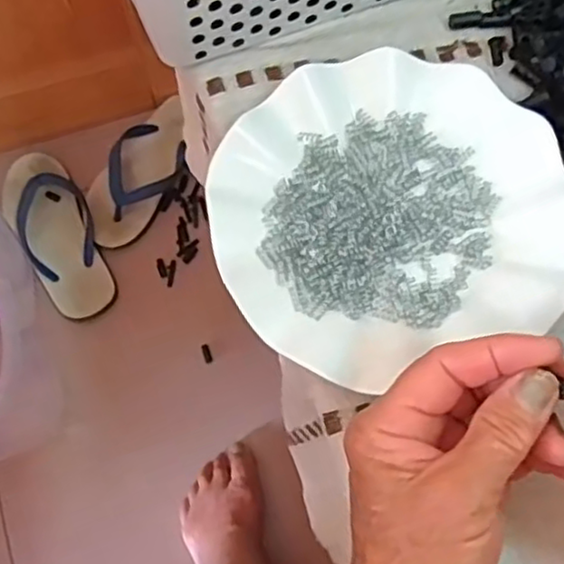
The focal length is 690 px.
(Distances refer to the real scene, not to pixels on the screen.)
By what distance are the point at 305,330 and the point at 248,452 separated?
50.1 cm

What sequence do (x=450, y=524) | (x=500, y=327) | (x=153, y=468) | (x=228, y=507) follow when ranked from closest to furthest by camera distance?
(x=450, y=524) < (x=500, y=327) < (x=228, y=507) < (x=153, y=468)

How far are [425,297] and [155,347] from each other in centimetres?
56.7

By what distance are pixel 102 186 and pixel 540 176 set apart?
65.0cm

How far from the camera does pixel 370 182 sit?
0.369 metres

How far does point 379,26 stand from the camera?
40.9 cm

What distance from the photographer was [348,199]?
0.364 metres

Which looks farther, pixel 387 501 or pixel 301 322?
pixel 301 322

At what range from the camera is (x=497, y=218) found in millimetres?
363

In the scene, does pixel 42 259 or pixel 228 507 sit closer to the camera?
pixel 228 507

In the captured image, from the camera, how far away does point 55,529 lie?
795mm

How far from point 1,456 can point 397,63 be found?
0.648 metres

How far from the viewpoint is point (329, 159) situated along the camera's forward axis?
1.224 ft

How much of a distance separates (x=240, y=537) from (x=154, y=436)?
179 millimetres

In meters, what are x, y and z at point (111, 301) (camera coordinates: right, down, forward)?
(-0.211, 0.025, 0.862)

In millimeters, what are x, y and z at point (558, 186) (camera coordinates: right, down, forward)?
(143, -49, 356)

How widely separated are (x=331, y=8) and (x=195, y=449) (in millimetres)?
594

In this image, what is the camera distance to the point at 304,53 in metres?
0.405

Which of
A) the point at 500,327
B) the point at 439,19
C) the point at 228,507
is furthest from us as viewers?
the point at 228,507

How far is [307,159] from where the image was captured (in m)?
0.372

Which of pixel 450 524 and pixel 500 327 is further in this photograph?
pixel 500 327

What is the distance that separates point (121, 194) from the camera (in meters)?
0.888

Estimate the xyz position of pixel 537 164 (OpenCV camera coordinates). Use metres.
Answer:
(0.135, -0.062, 0.363)
